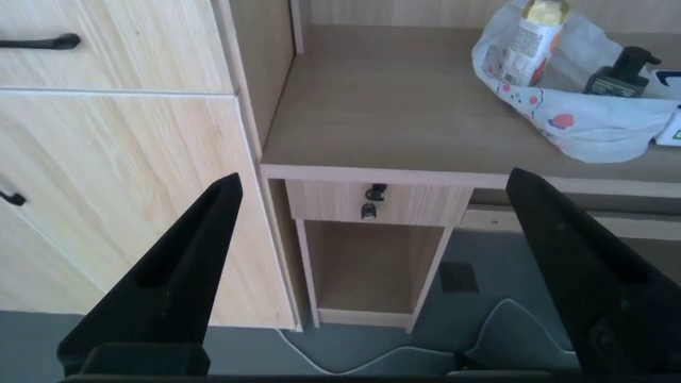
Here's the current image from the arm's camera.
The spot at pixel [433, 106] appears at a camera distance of 59.2 cm.
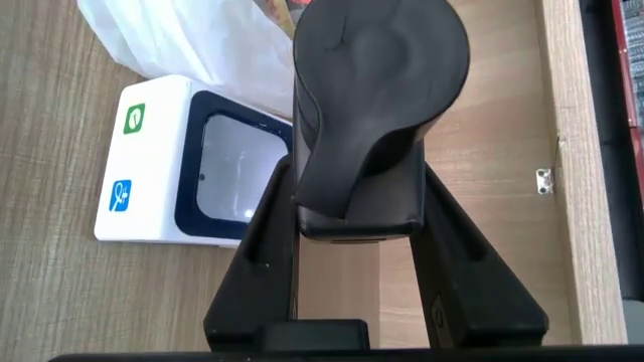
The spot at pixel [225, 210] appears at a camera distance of 19.4 cm.
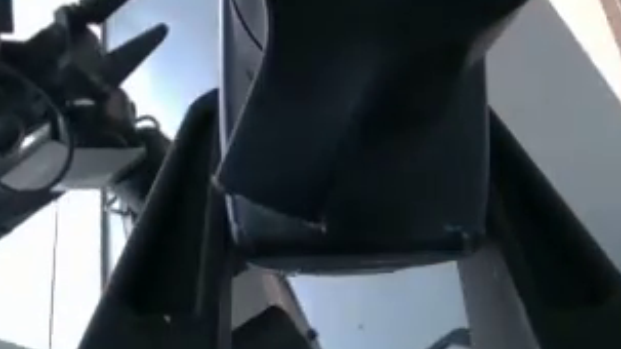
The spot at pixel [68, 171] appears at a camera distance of 56.1 cm.
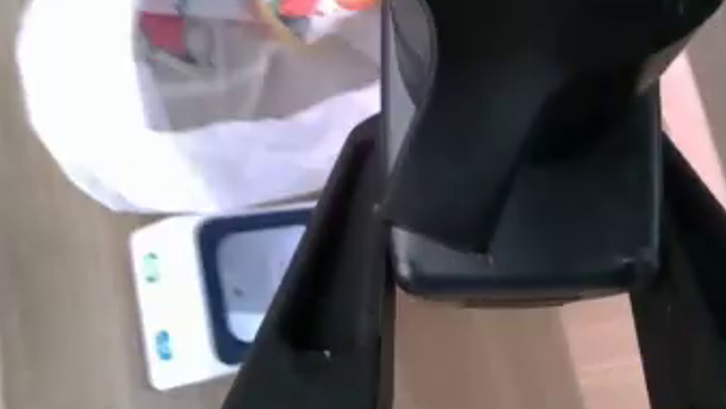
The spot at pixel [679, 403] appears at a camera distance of 8.3 cm.
